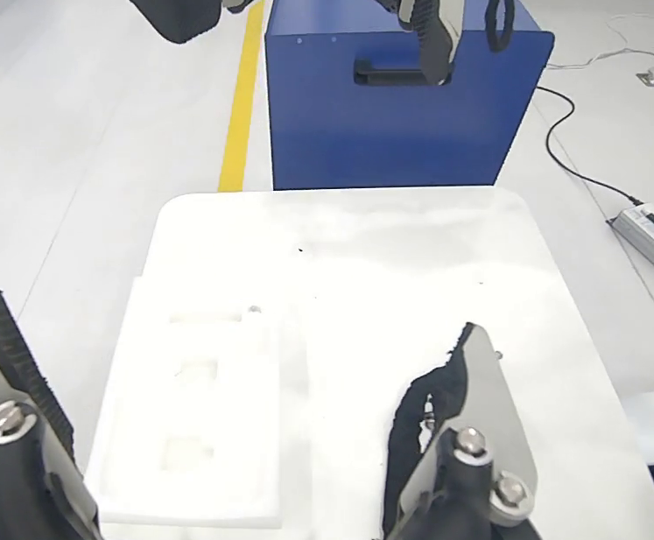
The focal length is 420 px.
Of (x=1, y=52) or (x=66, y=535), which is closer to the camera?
(x=66, y=535)

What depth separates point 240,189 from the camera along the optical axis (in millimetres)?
1648

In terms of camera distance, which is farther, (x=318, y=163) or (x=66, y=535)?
(x=318, y=163)

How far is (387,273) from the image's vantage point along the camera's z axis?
2.047ft

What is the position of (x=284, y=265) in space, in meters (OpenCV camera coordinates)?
(-0.063, -0.006, 0.624)

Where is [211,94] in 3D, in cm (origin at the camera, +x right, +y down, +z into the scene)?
(-57.6, -88.3, 210.2)

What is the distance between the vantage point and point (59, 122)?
1.95 meters

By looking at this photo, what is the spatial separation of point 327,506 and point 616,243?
4.937 feet

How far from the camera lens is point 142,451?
396 mm

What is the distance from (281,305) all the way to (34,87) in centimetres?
250.6

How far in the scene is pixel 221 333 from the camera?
503mm

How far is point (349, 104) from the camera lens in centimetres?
70.6

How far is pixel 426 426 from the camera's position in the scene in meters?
0.48

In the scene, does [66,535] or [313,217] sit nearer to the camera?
[66,535]

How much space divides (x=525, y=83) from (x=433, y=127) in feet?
0.45

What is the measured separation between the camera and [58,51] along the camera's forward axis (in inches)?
97.64

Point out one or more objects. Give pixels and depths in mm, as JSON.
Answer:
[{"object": "tray", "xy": [200, 406], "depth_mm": 438}, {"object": "blue cabinet", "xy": [402, 100], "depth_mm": 703}]

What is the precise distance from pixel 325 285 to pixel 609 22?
301.4 cm
